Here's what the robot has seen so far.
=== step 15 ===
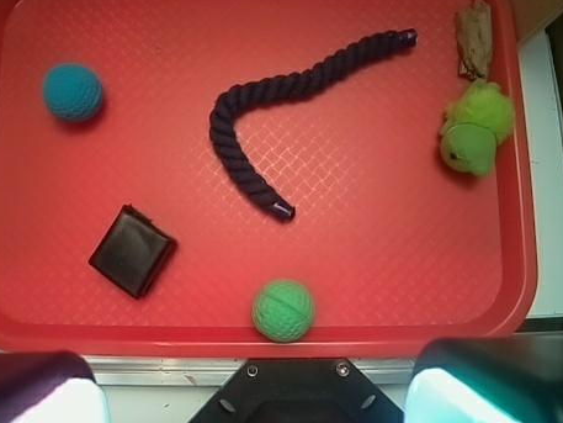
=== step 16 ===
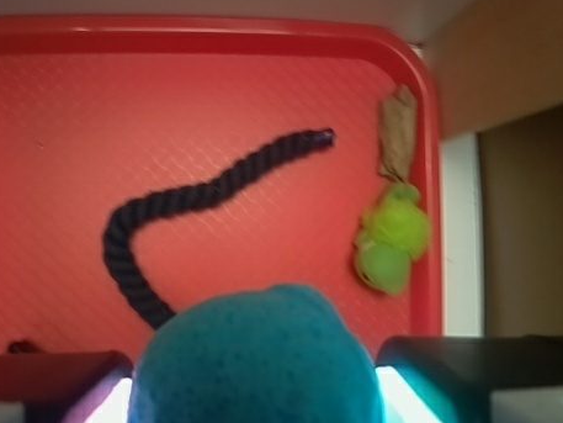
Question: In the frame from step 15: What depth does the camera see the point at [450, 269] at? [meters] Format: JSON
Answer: {"result_m": 0.293}

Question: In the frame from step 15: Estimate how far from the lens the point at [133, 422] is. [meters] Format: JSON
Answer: {"result_m": 0.260}

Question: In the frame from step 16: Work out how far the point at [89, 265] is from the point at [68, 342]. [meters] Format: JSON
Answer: {"result_m": 0.050}

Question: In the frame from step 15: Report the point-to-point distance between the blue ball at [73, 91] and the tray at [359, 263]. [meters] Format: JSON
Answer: {"result_m": 0.228}

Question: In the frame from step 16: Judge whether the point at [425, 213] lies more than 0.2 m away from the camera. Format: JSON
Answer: {"result": true}

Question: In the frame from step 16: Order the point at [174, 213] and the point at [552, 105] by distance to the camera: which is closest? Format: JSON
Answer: {"result": "point at [552, 105]"}

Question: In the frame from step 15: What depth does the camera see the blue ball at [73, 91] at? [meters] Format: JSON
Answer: {"result_m": 0.262}

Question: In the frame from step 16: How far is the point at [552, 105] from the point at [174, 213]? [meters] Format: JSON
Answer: {"result_m": 0.218}

